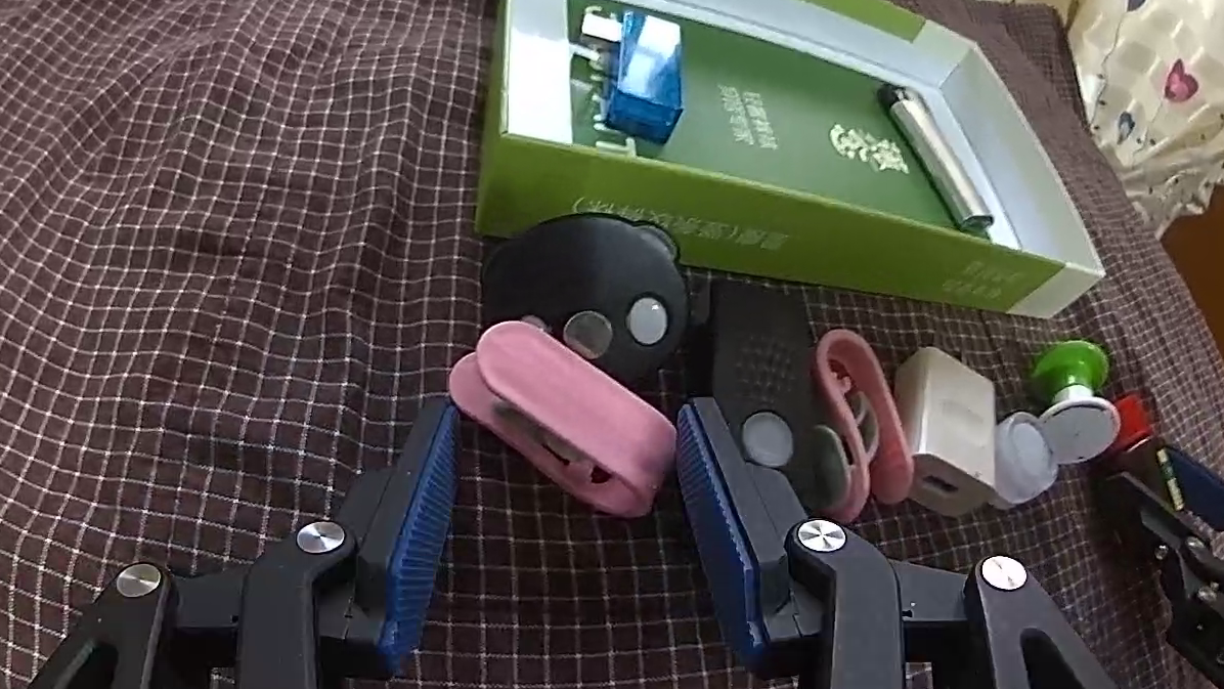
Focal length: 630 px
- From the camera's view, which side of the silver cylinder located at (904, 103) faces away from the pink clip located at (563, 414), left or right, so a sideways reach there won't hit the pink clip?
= right
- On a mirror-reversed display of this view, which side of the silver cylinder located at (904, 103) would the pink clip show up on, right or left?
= right
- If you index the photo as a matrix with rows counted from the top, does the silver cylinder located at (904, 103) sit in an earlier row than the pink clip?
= yes
